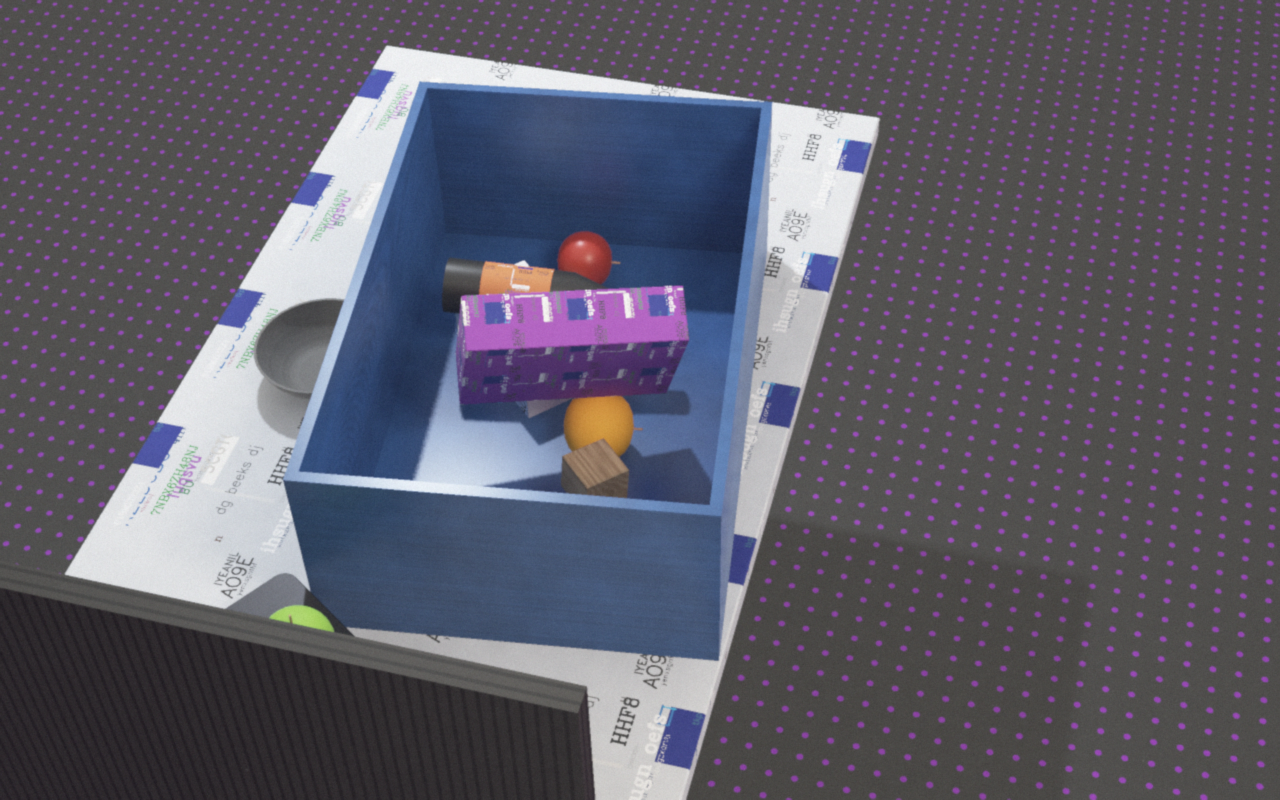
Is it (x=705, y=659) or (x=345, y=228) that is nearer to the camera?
(x=705, y=659)

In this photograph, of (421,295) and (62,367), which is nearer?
(421,295)

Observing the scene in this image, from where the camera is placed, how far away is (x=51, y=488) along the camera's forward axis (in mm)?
2912

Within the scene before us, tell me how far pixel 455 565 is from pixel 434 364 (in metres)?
0.399

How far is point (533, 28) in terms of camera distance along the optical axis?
147.14 inches

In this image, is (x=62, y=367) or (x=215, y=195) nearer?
(x=62, y=367)

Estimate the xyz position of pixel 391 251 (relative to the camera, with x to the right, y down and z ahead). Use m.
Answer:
(-0.265, -0.159, 1.964)

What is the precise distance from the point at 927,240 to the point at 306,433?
5.868ft

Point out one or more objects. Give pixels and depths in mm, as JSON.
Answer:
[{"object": "box", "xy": [569, 344], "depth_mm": 1772}]

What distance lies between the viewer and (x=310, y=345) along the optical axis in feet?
6.869

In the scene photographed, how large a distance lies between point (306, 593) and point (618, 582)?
30.0cm

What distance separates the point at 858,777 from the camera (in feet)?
8.259

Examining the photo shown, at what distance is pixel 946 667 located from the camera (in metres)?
2.639

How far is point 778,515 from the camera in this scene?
2.840m

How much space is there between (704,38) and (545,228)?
160.5 centimetres

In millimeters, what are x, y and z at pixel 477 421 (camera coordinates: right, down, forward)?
(-178, 24, 2013)

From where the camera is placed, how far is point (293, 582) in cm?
176.2

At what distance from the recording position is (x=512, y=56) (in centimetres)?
367.3
